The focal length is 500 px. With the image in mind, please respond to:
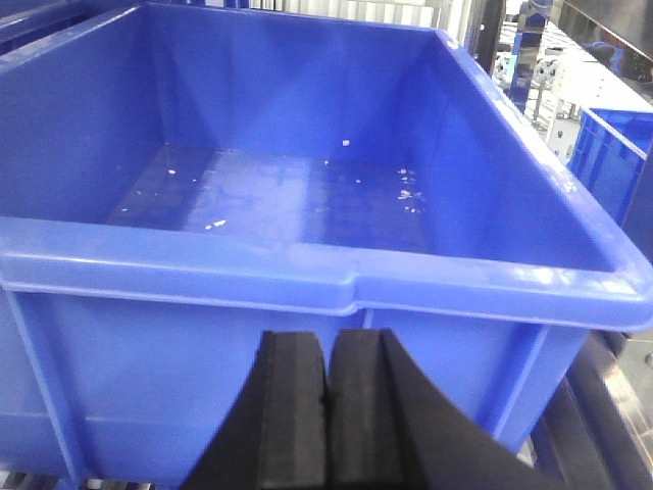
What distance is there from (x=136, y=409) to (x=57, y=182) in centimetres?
23.8

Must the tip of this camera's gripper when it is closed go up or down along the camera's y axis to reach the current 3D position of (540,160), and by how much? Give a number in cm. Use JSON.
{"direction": "up", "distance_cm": 6.7}

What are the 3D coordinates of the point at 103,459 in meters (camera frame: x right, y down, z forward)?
(-0.112, 0.116, 0.255)

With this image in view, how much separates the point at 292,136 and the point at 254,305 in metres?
0.483

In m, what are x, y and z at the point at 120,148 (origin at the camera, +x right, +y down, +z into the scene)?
(-0.209, -0.081, 0.516)

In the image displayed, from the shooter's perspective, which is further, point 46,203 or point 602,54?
point 602,54

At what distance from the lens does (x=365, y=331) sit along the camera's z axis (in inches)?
4.49

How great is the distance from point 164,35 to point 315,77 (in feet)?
0.585

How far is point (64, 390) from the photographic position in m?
0.225

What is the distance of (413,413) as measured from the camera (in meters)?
0.085

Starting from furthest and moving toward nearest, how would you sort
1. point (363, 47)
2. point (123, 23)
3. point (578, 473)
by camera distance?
point (363, 47) > point (123, 23) > point (578, 473)

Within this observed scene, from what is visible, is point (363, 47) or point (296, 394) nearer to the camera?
point (296, 394)

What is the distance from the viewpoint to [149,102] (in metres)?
0.587

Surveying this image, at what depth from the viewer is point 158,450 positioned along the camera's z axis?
0.250 metres

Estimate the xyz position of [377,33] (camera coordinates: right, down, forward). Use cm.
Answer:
(5.7, -22.2, 57.7)

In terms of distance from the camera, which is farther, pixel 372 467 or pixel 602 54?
pixel 602 54

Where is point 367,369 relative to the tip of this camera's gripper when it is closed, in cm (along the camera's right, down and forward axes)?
(0.8, -0.2, -2.1)

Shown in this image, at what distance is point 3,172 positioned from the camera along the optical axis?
33.1cm

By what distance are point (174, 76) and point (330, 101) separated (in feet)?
0.615

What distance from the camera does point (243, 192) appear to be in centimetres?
56.2

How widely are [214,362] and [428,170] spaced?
377 mm

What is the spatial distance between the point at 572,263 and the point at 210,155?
0.488 meters

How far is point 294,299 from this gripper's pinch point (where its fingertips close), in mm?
59

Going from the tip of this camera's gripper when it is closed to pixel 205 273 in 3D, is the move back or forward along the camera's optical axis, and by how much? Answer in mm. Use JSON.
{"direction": "forward", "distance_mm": 54}

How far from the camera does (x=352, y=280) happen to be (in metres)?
0.178

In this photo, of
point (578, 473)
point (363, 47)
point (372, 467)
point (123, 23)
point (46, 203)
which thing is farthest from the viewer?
point (363, 47)

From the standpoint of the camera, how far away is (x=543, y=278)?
18.6 cm
